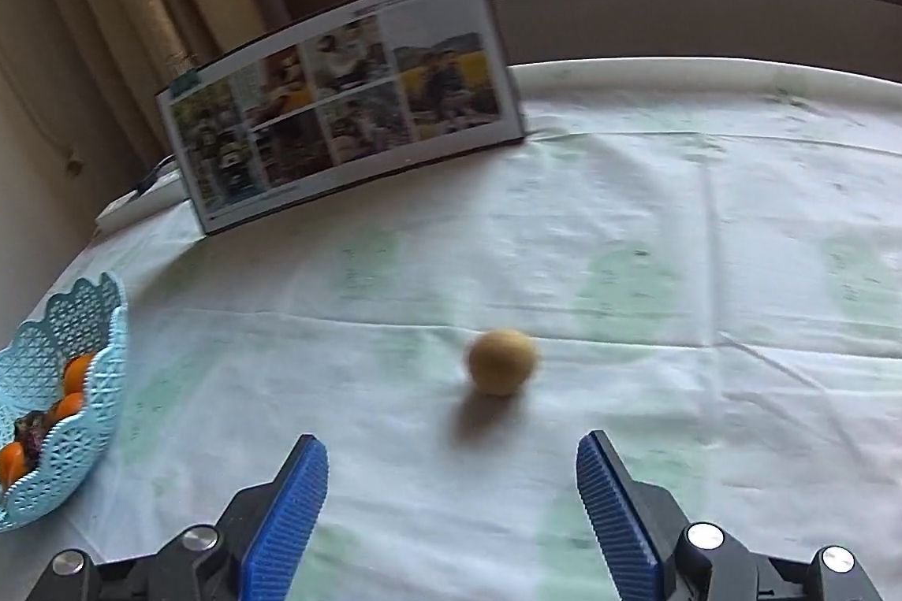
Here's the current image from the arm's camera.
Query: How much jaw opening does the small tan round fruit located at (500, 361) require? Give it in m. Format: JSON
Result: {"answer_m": 0.028}
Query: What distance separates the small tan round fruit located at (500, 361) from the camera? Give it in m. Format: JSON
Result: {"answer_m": 0.181}
